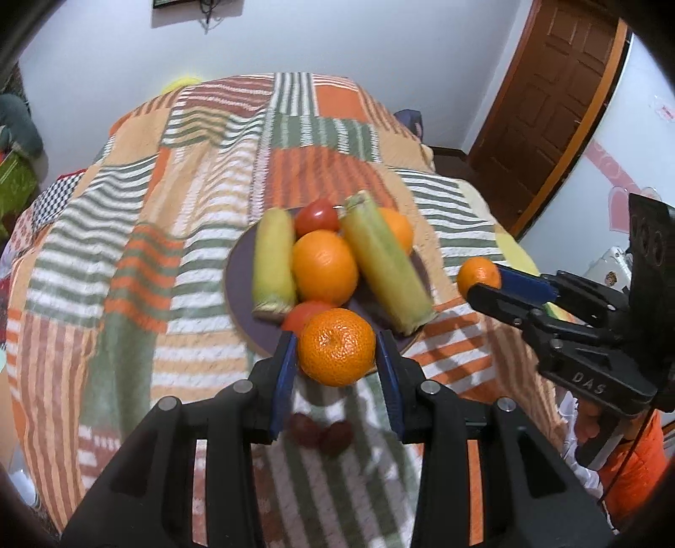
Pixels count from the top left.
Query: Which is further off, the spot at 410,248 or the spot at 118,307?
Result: The spot at 410,248.
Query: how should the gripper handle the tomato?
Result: Gently, with light force to avoid bruising.
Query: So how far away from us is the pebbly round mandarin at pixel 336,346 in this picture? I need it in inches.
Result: 4.2 inches.
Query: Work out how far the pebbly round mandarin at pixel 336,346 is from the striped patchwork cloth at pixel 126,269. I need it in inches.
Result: 8.3 inches.
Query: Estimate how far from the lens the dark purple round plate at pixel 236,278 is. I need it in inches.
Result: 8.5 inches.
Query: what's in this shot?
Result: A wrist-camera view of a gripper at an orange fruit above a plate of produce on a striped patchwork cloth, with a second gripper at the right near another small orange fruit.
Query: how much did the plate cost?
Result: Can't tell from the photo.
